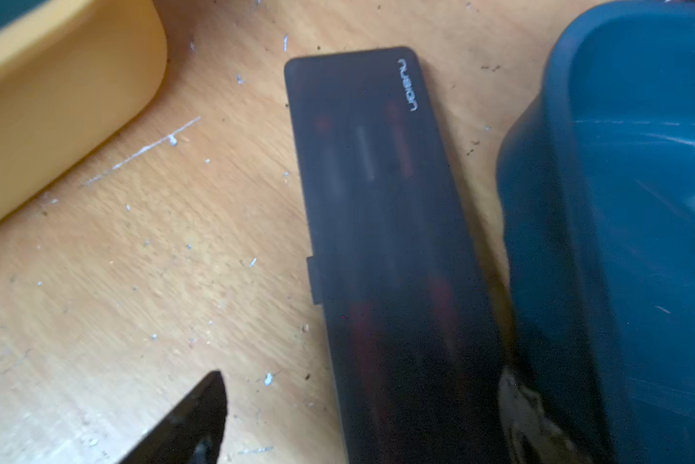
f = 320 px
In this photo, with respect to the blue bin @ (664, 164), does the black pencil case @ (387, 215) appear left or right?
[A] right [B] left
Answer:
B
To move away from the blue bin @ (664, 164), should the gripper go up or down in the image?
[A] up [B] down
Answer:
B
